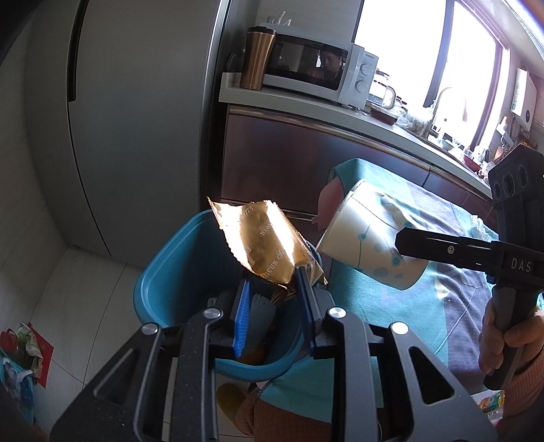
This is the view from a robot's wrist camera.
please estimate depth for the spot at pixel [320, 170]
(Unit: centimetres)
about 62.4 centimetres
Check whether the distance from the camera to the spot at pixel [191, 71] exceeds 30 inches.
no
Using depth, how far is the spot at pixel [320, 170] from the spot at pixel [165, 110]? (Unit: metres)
about 0.477 metres
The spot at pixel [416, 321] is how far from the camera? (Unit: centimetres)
about 15.5 centimetres
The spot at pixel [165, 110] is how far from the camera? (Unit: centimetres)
about 41.5 centimetres
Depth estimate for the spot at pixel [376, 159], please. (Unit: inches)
about 23.2 inches
